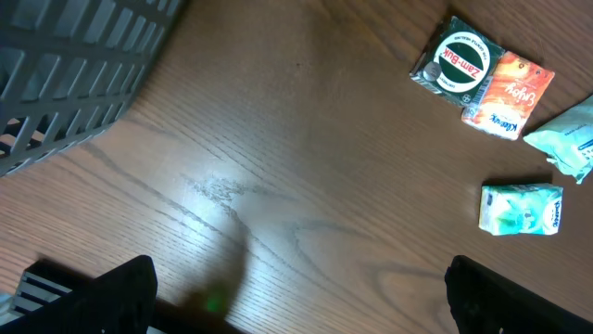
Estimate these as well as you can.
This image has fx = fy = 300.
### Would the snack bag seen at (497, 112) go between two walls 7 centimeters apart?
yes

